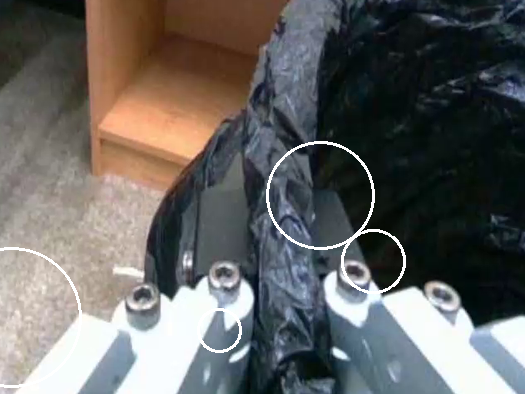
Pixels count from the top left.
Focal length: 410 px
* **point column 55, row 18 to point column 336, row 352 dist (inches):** 39
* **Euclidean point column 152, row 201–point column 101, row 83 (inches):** 6
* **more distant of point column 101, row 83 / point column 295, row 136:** point column 101, row 83
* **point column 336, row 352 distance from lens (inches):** 4
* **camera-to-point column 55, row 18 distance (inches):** 35
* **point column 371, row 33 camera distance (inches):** 6
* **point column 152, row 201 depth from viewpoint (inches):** 24
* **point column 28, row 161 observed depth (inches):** 24
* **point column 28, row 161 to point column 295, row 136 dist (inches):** 24
